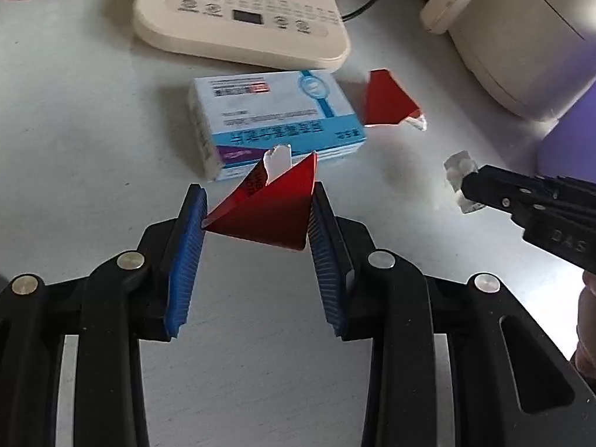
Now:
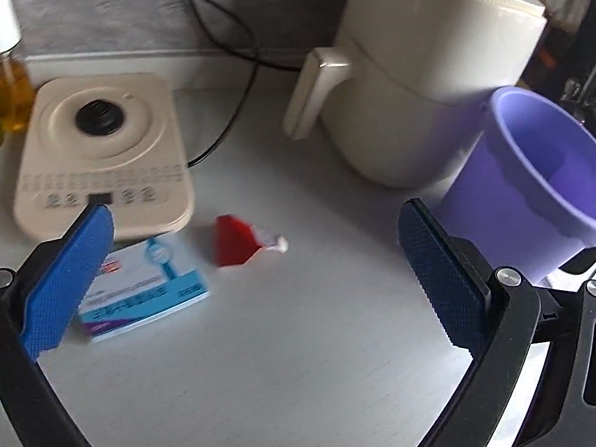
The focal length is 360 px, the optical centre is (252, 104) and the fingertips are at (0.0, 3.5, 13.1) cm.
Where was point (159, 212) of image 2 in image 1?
[316, 44]
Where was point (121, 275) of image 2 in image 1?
[270, 99]
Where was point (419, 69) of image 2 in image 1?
out of view
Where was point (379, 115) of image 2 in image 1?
[519, 28]
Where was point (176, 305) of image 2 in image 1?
[333, 147]
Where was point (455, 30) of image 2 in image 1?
out of view
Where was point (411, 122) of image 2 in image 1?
[546, 43]
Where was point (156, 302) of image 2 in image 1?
[311, 138]
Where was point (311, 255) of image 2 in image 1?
[448, 143]
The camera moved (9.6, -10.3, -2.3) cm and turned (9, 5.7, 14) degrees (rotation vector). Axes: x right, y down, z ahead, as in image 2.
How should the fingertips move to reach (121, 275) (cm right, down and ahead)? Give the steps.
In image 1: (270, 99)
Lens distortion: too large to triangulate
Estimated depth ≈ 24.7 cm
Right of the camera ≈ -10.3 cm
Down from the camera ≈ 13.5 cm
From the fingertips = (right, down, depth) - fingertips = (-10.3, 13.5, 24.7) - (0.0, 3.5, 13.1) = (-10.3, 10.0, 11.6) cm
Between the fingers? no
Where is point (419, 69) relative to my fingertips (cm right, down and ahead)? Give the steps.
In image 1: out of view, so can't triangulate
Estimated depth ≈ 30.7 cm
Right of the camera ≈ 15.5 cm
Down from the camera ≈ -3.2 cm
From the fingertips = (right, down, depth) - fingertips = (15.5, -3.2, 30.7) - (0.0, 3.5, 13.1) = (15.5, -6.7, 17.6) cm
Between the fingers? no
